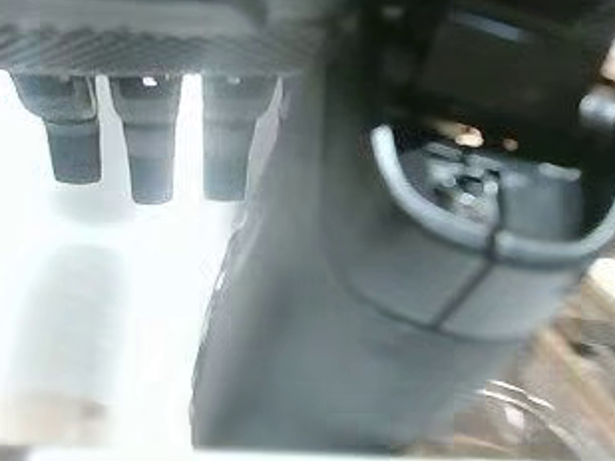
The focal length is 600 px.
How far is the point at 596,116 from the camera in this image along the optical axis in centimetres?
6.7

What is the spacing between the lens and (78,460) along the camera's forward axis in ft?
0.191

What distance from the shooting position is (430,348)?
2.83 inches

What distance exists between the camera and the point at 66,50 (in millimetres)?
71

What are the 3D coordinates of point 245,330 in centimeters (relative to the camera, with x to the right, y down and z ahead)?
(-0.9, 1.4, 8.4)

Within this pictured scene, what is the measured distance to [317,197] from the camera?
6.6cm

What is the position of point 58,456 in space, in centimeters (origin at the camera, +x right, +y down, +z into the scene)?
(-2.5, 2.3, 5.8)

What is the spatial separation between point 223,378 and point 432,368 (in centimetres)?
3.2

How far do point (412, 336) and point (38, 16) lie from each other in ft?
0.179

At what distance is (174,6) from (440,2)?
2.6 cm

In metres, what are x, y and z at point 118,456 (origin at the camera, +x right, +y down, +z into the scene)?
(-0.020, 0.024, 0.060)

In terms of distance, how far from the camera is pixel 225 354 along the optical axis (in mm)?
88

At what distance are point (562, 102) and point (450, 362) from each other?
31 mm

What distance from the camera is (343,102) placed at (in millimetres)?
64

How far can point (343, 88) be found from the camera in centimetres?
6.4

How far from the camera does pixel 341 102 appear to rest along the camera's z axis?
2.52 inches
